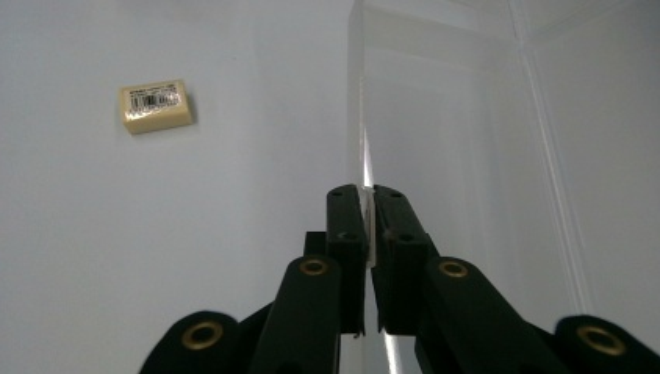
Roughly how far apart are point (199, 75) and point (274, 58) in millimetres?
48

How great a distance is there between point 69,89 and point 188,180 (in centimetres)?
8.9

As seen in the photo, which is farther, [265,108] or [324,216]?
[265,108]

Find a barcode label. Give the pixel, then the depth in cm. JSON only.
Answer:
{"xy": [154, 105], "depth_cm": 17.6}

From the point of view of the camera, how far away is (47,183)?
6.44 inches

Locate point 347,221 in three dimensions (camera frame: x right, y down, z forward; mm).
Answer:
(4, 7, 67)

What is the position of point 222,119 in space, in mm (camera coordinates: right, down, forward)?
(-61, -38, 193)

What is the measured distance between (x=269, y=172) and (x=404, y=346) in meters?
0.129

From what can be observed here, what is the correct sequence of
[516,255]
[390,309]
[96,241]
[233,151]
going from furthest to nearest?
[233,151]
[96,241]
[516,255]
[390,309]

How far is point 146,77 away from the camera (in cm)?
19.8

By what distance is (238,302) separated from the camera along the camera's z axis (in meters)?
0.153

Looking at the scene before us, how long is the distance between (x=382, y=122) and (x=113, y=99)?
0.510ft

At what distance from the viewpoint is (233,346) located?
4.2 centimetres

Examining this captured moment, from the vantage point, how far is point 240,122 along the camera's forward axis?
0.635 ft

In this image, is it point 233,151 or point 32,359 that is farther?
point 233,151

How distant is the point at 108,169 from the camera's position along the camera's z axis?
171 millimetres

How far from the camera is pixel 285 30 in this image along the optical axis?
0.755ft

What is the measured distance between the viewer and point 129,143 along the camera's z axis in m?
0.179
